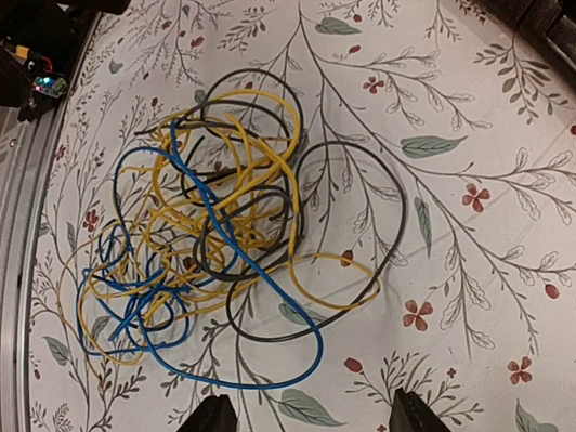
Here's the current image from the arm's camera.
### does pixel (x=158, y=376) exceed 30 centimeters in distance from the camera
nope

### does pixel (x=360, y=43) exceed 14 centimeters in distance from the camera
yep

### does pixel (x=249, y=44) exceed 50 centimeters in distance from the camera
nope

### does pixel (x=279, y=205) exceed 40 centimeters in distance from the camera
nope

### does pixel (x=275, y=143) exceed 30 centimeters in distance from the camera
nope

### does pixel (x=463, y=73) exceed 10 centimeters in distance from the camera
yep

